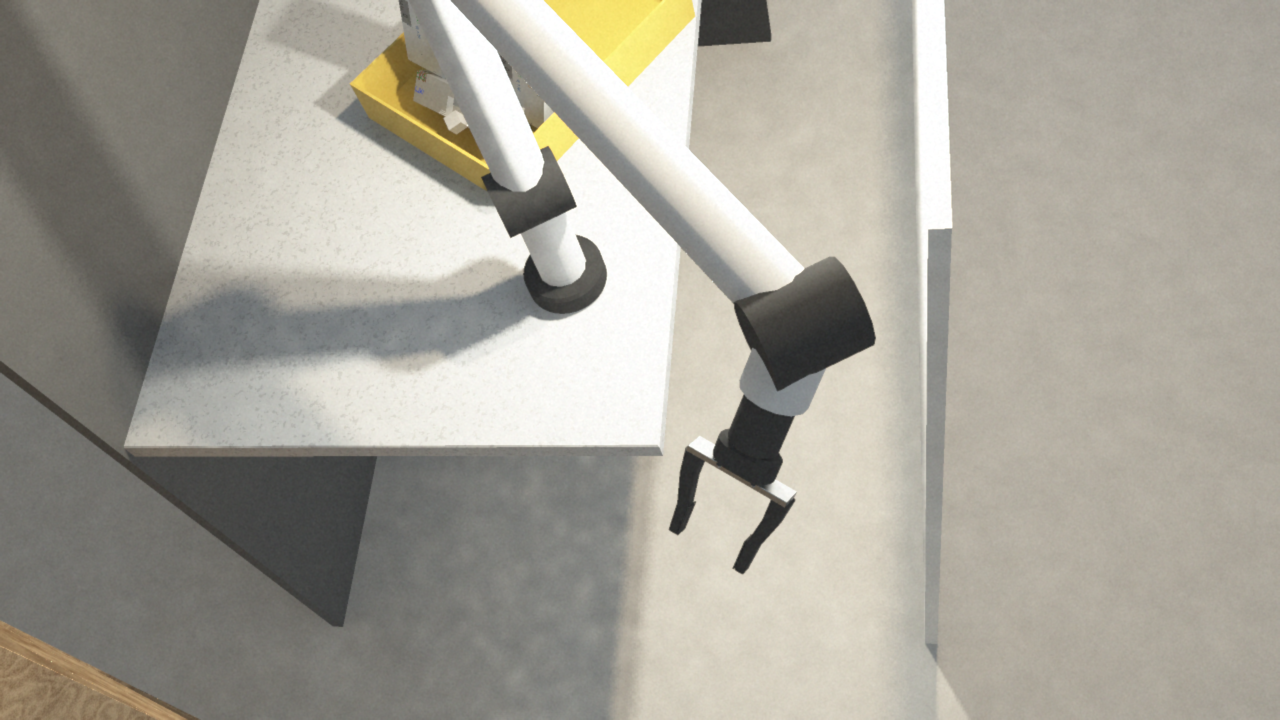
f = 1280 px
The camera's distance to the spot at pixel column 1262, row 118 comes out to 2.46 m.
Between the block seen at column 455, row 122 and the spot at pixel column 1262, row 118, the distance is 1.62 m.
Along the camera's viewing axis, the block seen at column 455, row 122 is 1.74 m out.
